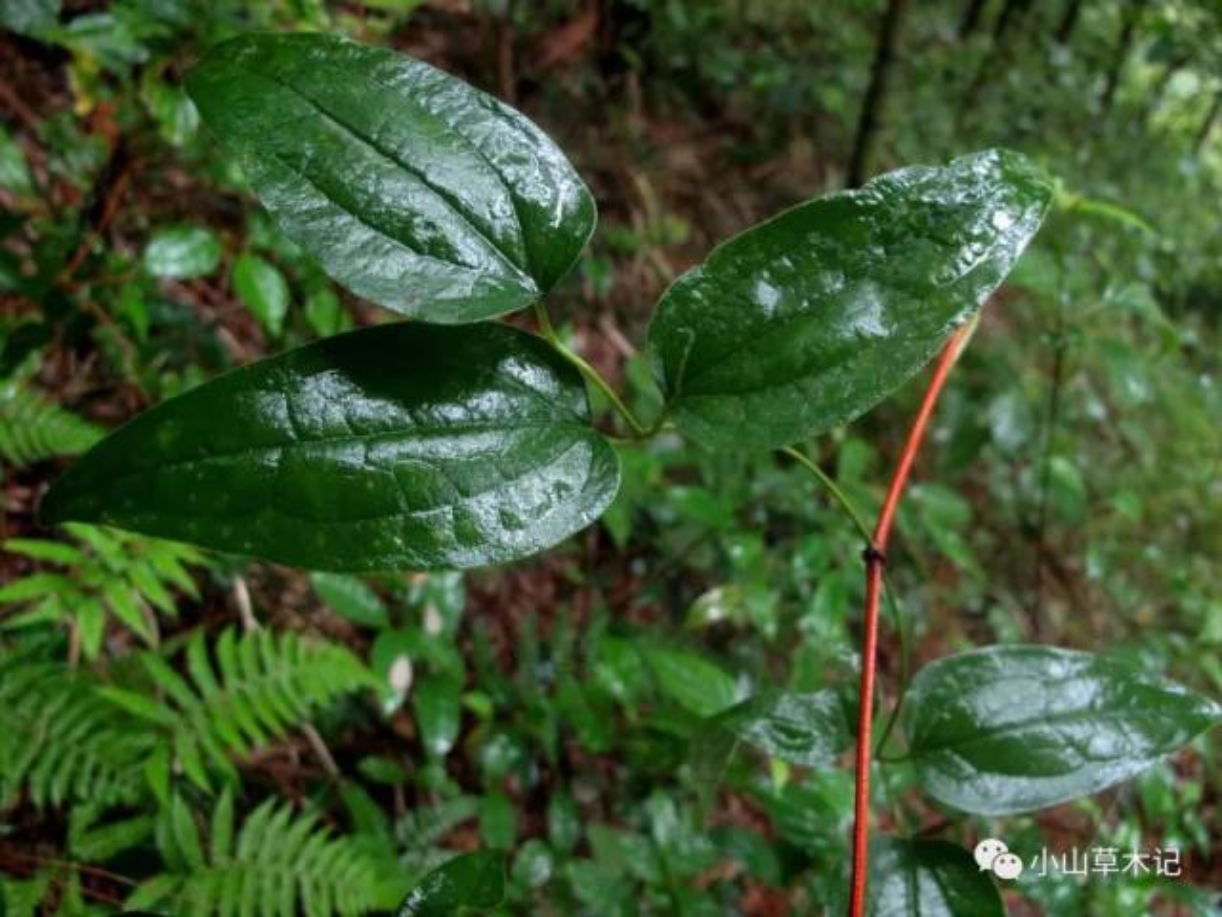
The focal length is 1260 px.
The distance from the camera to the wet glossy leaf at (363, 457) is 20.8 cm.
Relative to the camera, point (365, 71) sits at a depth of 21.6 cm.
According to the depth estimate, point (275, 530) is 20.3 cm from the camera.
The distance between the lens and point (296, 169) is 20.9 cm.
